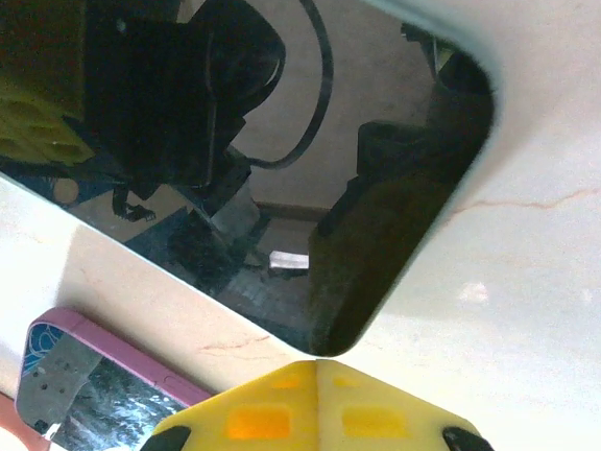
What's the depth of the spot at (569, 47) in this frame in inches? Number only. 2.7
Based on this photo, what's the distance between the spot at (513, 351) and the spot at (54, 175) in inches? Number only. 4.8
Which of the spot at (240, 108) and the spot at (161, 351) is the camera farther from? spot at (161, 351)
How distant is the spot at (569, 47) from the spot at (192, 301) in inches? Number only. 4.2
